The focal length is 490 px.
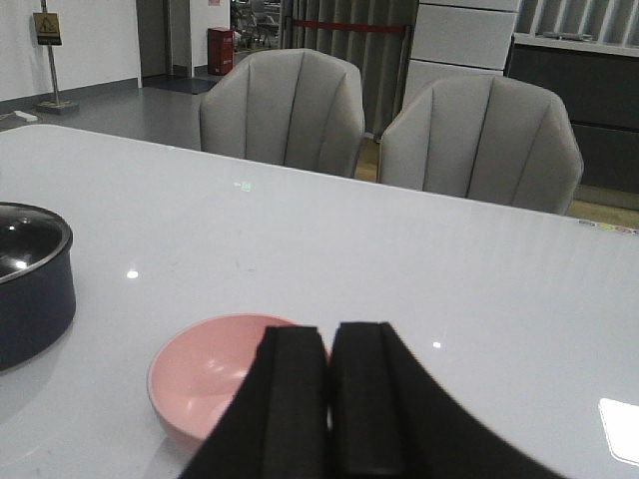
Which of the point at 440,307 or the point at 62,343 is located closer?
the point at 62,343

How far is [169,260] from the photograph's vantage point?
0.603 meters

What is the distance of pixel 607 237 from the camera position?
781mm

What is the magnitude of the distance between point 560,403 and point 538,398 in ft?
0.061

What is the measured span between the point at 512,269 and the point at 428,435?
2.092ft

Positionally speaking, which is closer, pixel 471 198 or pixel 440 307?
pixel 440 307

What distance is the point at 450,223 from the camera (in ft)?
2.566

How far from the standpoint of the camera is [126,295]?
52.6 centimetres

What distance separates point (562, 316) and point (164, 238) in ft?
1.641

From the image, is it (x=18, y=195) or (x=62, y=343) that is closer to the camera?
(x=62, y=343)

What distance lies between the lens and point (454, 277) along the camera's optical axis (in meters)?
0.626

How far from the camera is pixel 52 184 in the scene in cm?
79.3

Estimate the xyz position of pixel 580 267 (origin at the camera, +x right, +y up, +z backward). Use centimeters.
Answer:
(36.2, -5.5, -67.9)

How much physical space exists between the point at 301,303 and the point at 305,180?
401 millimetres

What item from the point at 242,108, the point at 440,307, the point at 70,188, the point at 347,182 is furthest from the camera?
the point at 242,108

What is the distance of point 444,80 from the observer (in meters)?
1.272

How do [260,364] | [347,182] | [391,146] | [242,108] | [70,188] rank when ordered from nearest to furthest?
[260,364]
[70,188]
[347,182]
[391,146]
[242,108]

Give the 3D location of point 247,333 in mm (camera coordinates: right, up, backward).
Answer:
(-58, -89, -413)

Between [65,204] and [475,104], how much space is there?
3.202 ft

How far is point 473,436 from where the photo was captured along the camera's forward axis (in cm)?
7.0

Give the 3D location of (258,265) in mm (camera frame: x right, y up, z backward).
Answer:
(-72, -47, -610)

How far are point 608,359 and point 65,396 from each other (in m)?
0.508

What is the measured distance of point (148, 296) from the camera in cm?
52.8
